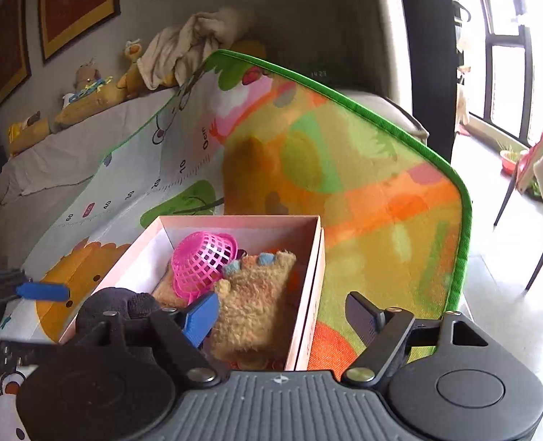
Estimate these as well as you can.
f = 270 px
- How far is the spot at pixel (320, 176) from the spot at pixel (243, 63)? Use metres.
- Roughly 0.271 m
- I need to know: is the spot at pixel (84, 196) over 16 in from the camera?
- Yes
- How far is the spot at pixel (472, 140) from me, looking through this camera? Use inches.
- Roughly 81.4 in
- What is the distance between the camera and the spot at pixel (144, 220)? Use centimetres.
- Roughly 45.8 cm
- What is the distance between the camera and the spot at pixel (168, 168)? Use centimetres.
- Roughly 59.5 cm
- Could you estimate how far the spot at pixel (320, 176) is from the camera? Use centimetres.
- Roughly 30.0 cm
